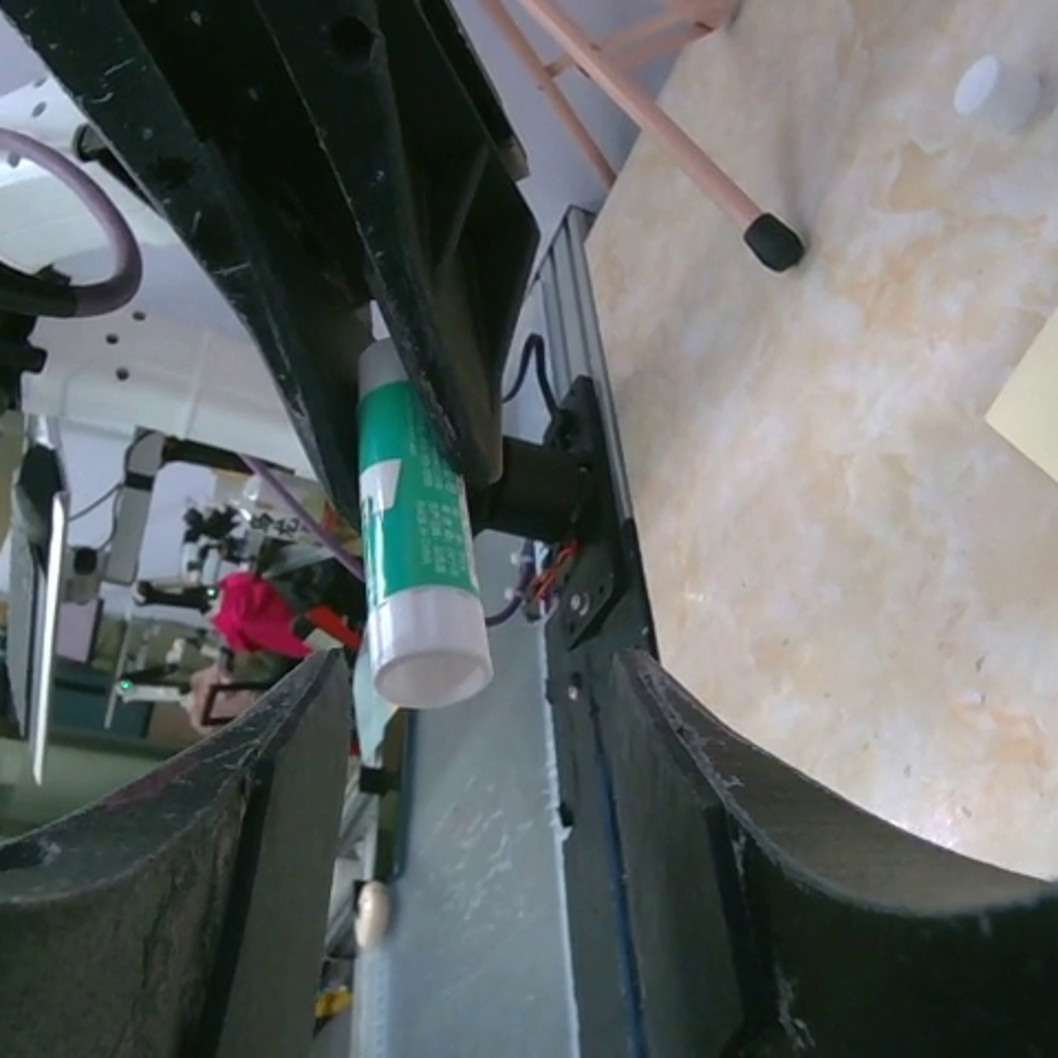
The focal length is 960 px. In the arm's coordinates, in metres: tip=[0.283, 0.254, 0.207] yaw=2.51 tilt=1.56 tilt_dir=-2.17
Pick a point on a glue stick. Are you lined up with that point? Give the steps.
Glue stick: pixel (426, 633)
Where the gripper would land if lowered straight down: (482, 667)
Error right in the image ≈ 0.002 m
Error up in the image ≈ 0.003 m
Image right, in the arm's axes = (cos(yaw), sin(yaw)) = (cos(2.51), sin(2.51)) = (-0.807, 0.590)
Image up, in the arm's axes = (-sin(yaw), cos(yaw)) = (-0.590, -0.807)
Move = error right · image right + error up · image up = 0.002 · (-0.807, 0.590) + 0.003 · (-0.590, -0.807) = (-0.003, -0.001) m
Target = tip + move = (0.283, 0.254) + (-0.003, -0.001) = (0.280, 0.253) m
Distance to move = √((-0.003)² + (-0.001)²) = 0.003 m
Lined up (within 0.02 m)? 0.003 < 0.02, so yes
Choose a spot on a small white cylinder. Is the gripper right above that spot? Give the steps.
Small white cylinder: pixel (997, 93)
Where the gripper would land if lowered straight down: (482, 667)
Error right in the image ≈ 0.042 m
Error up in the image ≈ 0.246 m
Image right, in the arm's axes = (cos(yaw), sin(yaw)) = (cos(2.51), sin(2.51)) = (-0.807, 0.590)
Image up, in the arm's axes = (-sin(yaw), cos(yaw)) = (-0.590, -0.807)
Move = error right · image right + error up · image up = 0.042 · (-0.807, 0.590) + 0.246 · (-0.590, -0.807) = (-0.179, -0.174) m
Target = tip + move = (0.283, 0.254) + (-0.179, -0.174) = (0.104, 0.080) m
Distance to move = √((-0.179)² + (-0.174)²) = 0.250 m
Lined up (within 0.02 m)? 0.250 ≥ 0.02, so no
